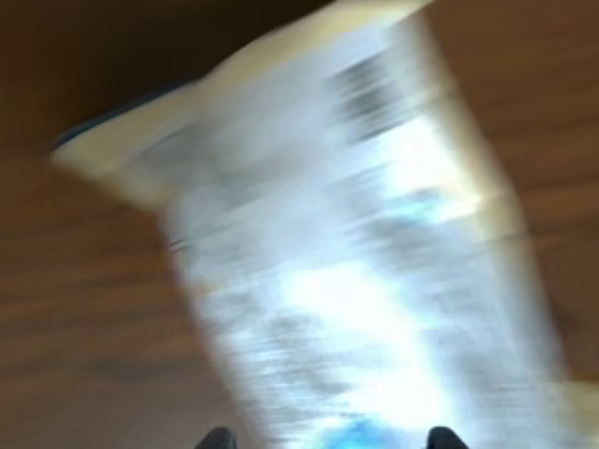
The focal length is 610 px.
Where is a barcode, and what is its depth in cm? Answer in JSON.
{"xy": [370, 107], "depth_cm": 19.6}
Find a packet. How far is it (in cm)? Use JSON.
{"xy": [308, 166], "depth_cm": 19.5}
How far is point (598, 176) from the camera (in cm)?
27.3
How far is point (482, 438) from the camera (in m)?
0.206
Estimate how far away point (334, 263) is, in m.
0.204
